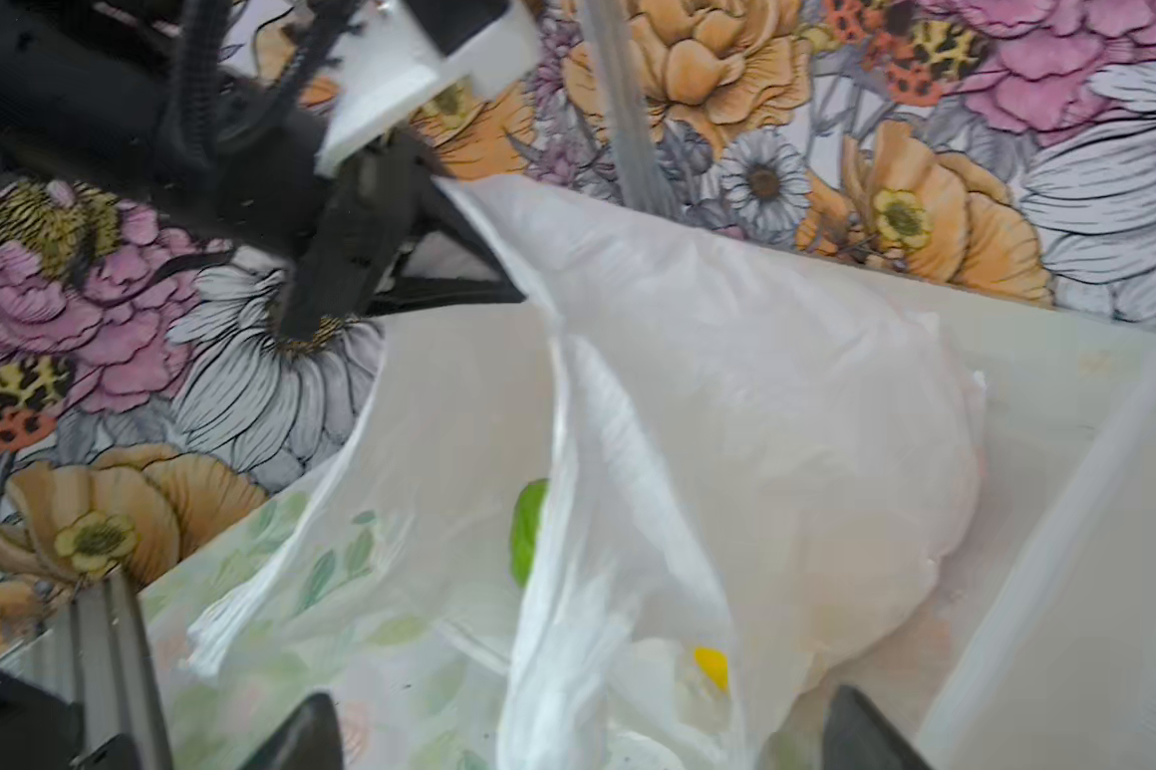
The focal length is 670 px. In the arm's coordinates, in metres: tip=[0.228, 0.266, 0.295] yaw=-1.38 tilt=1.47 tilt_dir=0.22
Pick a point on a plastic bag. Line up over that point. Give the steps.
Plastic bag: at (742, 415)
Going straight down, the gripper lands: below the image
Gap right in the image ~ 0.044 m
Gap up in the image ~ 0.182 m
Image right, in the arm's axes = (cos(yaw), sin(yaw)) = (cos(-1.38), sin(-1.38)) = (0.190, -0.982)
Image up, in the arm's axes = (-sin(yaw), cos(yaw)) = (0.982, 0.190)
Move = gap right * image right + gap up * image up = 0.044 * (0.190, -0.982) + 0.182 * (0.982, 0.190) = (0.187, -0.009) m
New position = tip + move = (0.228, 0.266) + (0.187, -0.009) = (0.415, 0.257) m
Length of the move = sqrt(0.187**2 + (-0.009)**2) = 0.187 m
Lined up before the move (within 0.02 m)? 0.187 >= 0.02, so no
